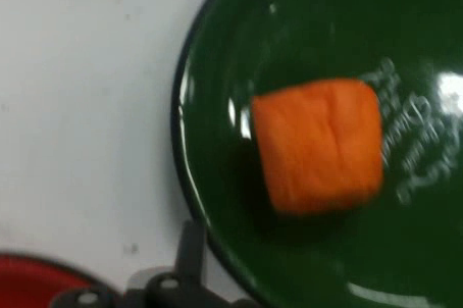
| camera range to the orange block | 26.4 centimetres |
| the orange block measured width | 5.3 centimetres |
